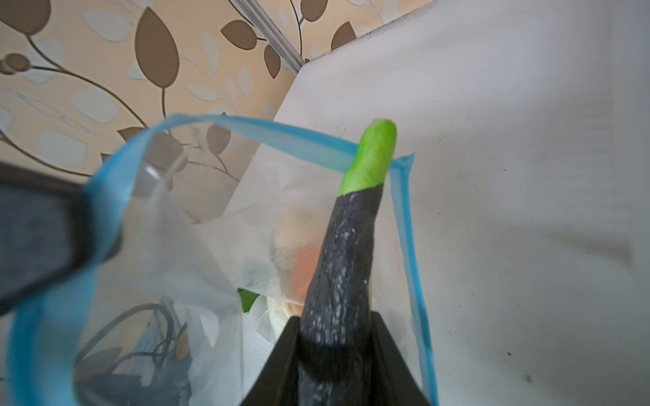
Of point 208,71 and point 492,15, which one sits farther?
point 208,71

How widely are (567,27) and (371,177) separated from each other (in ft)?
1.08

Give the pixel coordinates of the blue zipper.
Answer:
(288, 136)

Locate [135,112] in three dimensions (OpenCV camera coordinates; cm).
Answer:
(-44.4, -17.6, 50.8)

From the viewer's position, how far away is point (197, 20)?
0.57 meters

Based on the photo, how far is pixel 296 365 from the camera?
0.08 meters

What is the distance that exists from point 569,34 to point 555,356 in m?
0.29

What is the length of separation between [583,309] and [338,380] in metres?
0.18

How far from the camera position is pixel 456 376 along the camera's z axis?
6.85 inches

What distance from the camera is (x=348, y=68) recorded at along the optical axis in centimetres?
50.9

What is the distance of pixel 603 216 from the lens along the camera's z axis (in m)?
0.16

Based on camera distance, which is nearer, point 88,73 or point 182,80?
point 88,73

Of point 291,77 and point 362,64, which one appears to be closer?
point 362,64

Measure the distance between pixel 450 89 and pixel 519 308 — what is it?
25.0 cm

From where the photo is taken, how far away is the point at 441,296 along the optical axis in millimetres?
203

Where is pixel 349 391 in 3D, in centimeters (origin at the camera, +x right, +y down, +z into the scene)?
(0.5, 5.5, 6.8)

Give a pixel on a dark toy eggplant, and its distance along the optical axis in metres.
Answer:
(346, 252), 0.076 metres

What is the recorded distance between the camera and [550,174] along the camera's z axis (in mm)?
192

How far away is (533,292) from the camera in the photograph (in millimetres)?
168
